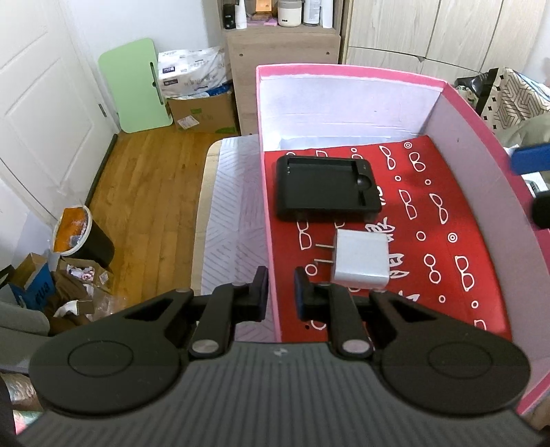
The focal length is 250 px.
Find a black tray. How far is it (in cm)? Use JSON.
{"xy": [316, 188], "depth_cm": 21.2}
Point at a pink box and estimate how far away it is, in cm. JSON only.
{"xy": [319, 106], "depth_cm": 23.0}
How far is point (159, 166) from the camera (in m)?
1.217
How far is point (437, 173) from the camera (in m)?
0.233
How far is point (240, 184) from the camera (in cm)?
24.5
